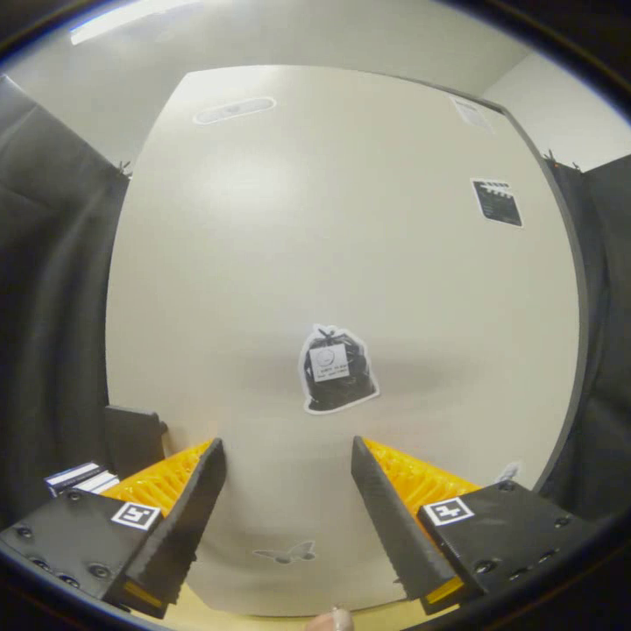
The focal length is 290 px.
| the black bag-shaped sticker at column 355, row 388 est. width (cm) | 3.7 |
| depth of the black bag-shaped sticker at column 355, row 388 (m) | 0.144 |
